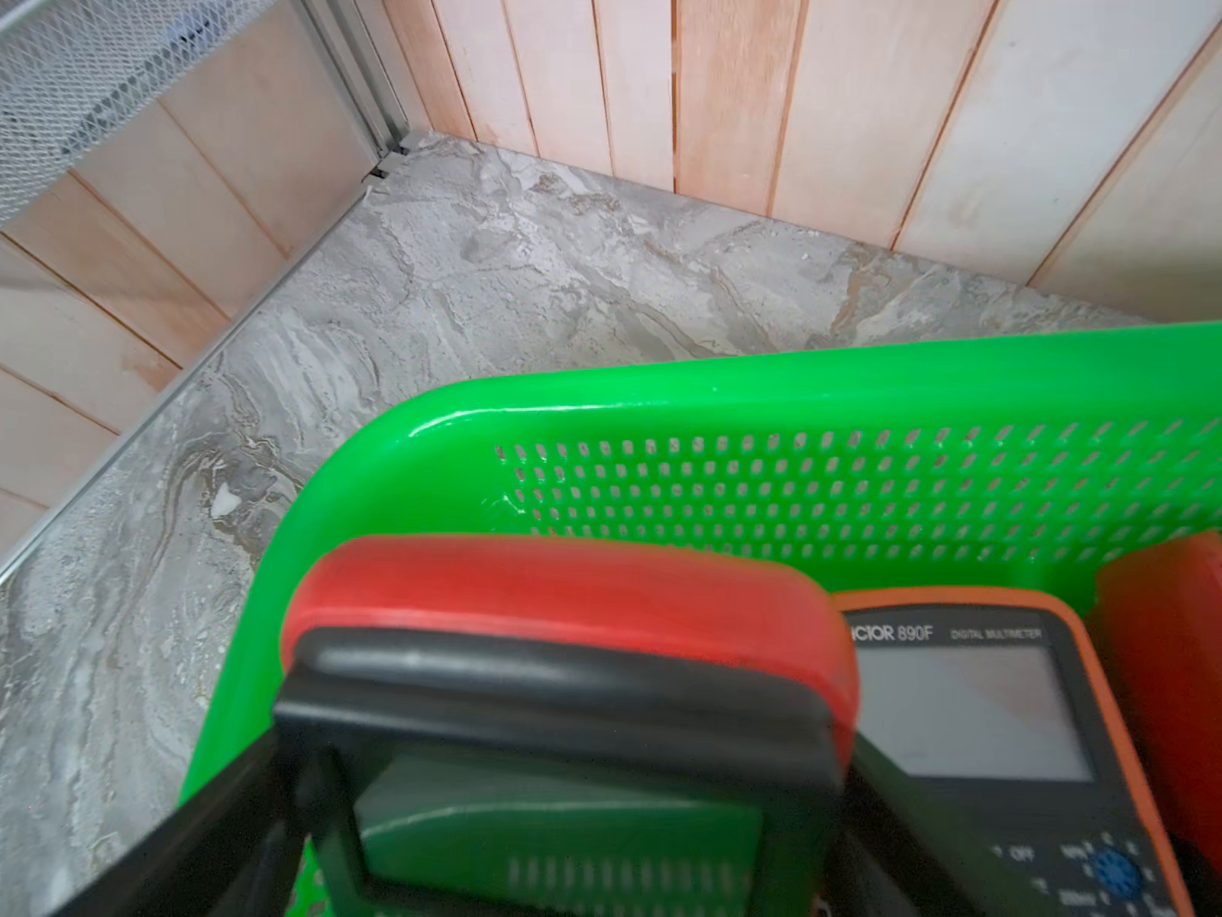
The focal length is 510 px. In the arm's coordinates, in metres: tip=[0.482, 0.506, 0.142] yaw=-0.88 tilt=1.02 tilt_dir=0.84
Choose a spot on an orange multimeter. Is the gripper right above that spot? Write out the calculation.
Orange multimeter: pixel (968, 714)
Going straight down, the gripper lands at: (643, 763)
Gap right in the image ~ 0.095 m
Gap up in the image ~ 0.010 m
Image right, in the arm's axes = (cos(yaw), sin(yaw)) = (cos(-0.88), sin(-0.88)) = (0.637, -0.771)
Image up, in the arm's axes = (-sin(yaw), cos(yaw)) = (0.771, 0.637)
Move = gap right * image right + gap up * image up = 0.095 * (0.637, -0.771) + 0.010 * (0.771, 0.637) = (0.068, -0.067) m
New position = tip + move = (0.482, 0.506) + (0.068, -0.067) = (0.550, 0.439) m
Length of the move = sqrt(0.068**2 + (-0.067)**2) = 0.095 m
Lined up (within 0.02 m)? 0.095 >= 0.02, so no
